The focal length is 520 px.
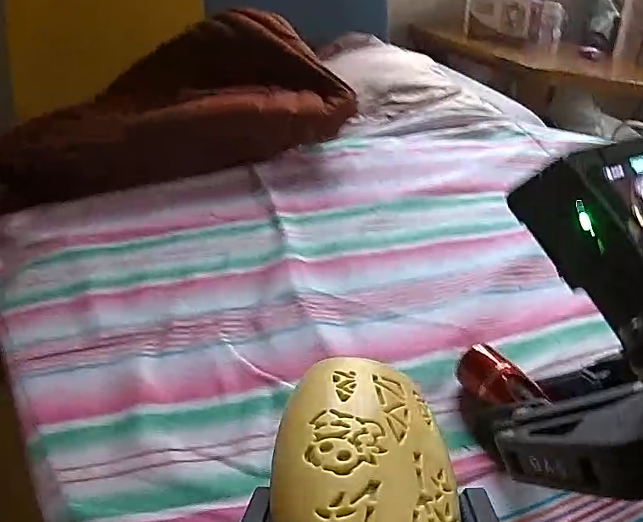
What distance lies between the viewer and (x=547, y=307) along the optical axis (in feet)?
1.073

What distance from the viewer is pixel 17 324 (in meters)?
0.312

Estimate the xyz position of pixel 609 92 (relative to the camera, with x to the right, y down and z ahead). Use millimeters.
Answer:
(605, -395, 972)

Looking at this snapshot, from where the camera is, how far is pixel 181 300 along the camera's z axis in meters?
0.332

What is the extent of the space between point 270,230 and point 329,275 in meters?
0.078

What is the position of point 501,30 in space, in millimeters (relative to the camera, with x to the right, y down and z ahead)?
(421, -588, 1149)

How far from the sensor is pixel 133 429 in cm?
24.1

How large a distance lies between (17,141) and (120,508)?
1.509ft

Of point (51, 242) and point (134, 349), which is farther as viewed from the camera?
point (51, 242)

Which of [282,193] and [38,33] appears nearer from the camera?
[282,193]

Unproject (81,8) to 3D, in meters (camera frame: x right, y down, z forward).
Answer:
(-0.454, -0.495, 0.832)

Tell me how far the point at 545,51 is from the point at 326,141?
90.2 centimetres

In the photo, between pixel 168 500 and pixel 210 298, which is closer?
pixel 168 500

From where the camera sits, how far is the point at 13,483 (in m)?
0.149

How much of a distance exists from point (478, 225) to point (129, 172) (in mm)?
321

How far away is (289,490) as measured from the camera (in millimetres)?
99

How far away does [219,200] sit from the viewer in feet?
1.479

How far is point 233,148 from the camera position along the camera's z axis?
1.609 ft

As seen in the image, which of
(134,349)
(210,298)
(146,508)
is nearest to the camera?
(146,508)

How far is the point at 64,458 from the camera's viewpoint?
0.223 metres

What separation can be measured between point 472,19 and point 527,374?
1.140 metres

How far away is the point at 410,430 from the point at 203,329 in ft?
0.717

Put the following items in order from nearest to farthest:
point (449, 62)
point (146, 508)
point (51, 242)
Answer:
point (146, 508) < point (51, 242) < point (449, 62)
